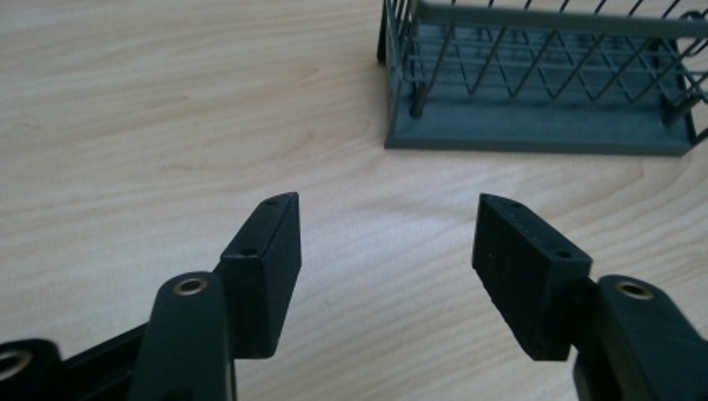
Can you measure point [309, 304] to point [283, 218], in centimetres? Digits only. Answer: 11.9
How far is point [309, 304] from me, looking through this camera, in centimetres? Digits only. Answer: 19.6
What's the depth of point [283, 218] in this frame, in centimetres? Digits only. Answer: 8.9
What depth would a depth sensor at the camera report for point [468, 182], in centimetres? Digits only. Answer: 24.6
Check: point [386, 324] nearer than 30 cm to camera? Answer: Yes.
